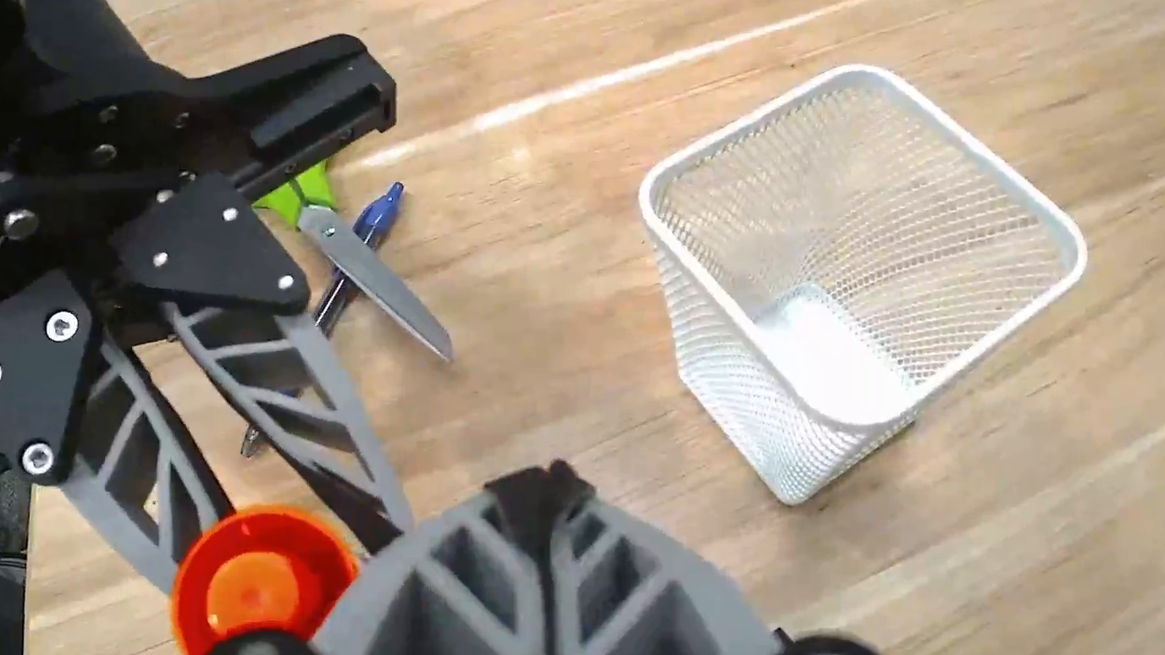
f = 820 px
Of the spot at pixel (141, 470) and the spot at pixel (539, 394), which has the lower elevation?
spot at pixel (539, 394)
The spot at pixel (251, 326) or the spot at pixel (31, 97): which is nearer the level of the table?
spot at pixel (251, 326)
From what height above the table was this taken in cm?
29.3
